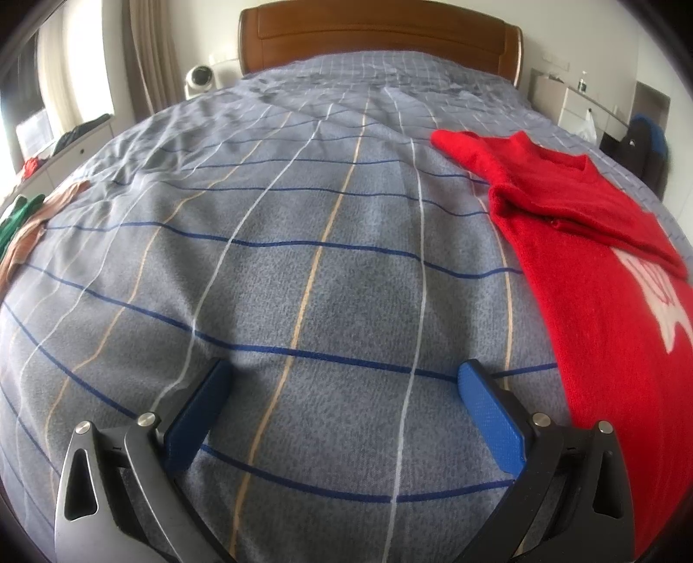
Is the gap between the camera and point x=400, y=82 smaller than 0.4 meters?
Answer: No.
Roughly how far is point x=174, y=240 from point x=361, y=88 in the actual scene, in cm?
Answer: Looks like 62.9 centimeters.
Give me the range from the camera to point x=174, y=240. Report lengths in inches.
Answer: About 4.9 inches.
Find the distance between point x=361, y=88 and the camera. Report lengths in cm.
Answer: It's roughly 52.7 centimeters from the lens.
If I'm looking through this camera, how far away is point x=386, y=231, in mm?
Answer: That's 124 millimeters.
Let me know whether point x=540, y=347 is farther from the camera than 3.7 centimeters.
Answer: Yes.
